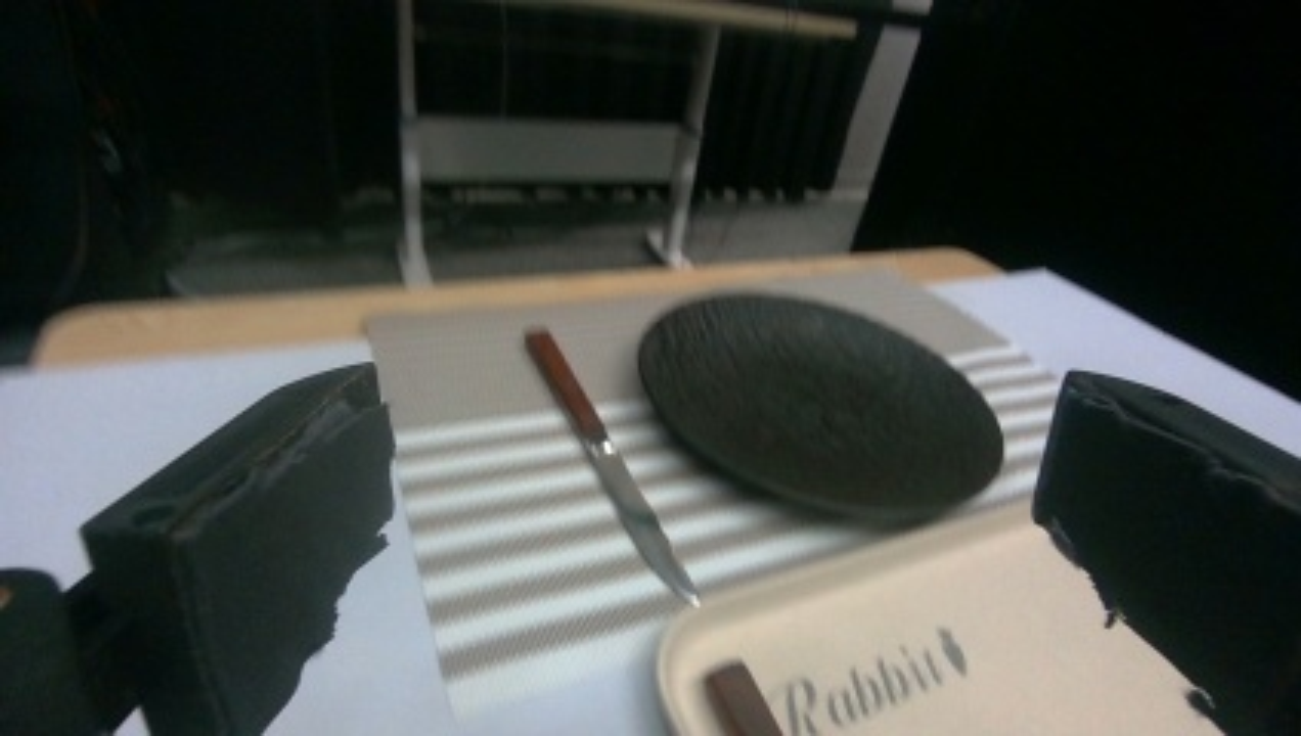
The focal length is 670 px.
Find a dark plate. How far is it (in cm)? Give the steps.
Location: (814, 406)
Edge pixels: (638, 352), (1003, 461)
Size in the image = √((1003 - 638)² + (461 - 352)²) = 381 px
Actual size ≈ 20.2 cm
Distance = focal length × actual size / size in the image = 670 × 20.2 / 381 = 35.5 cm
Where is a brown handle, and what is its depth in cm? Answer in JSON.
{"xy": [547, 360], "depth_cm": 38.4}
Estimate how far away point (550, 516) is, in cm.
29.7
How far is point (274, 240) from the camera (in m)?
1.795
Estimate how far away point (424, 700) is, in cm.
22.2
